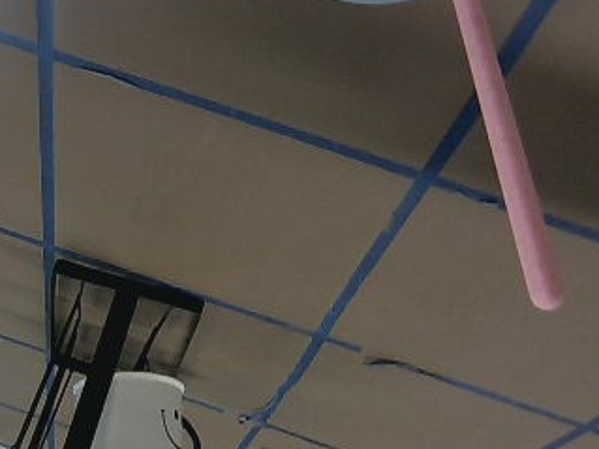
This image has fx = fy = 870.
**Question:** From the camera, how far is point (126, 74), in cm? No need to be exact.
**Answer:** ~52 cm

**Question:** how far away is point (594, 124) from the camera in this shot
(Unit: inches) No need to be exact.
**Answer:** ~19 in

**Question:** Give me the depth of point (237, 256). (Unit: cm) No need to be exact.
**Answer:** ~66 cm

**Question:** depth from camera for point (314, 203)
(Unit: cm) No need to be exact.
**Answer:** ~58 cm

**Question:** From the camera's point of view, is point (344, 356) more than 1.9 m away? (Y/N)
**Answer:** N

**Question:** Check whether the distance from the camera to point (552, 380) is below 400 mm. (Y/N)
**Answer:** N

